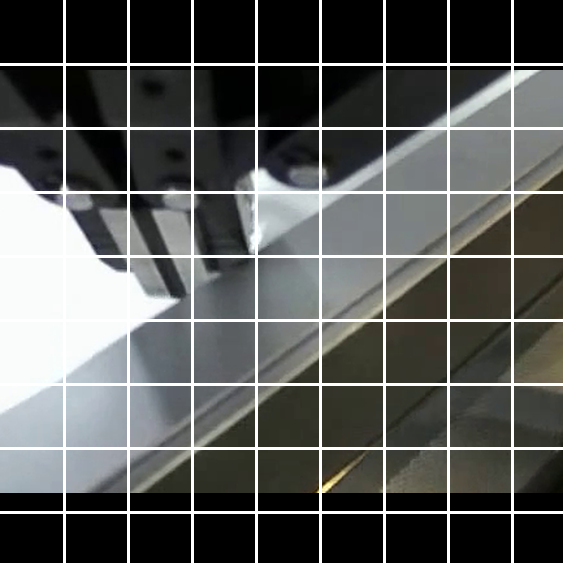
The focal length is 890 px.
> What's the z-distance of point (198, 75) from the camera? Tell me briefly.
Around 96 millimetres.
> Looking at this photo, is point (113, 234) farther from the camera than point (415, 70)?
yes
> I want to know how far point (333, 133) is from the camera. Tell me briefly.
The depth is 113 millimetres.
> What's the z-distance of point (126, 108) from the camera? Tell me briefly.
Somewhere near 103 millimetres.
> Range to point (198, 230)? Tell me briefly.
Around 143 millimetres.
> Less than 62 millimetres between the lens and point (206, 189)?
no
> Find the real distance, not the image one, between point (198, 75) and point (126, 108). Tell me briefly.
It's about 11 millimetres.
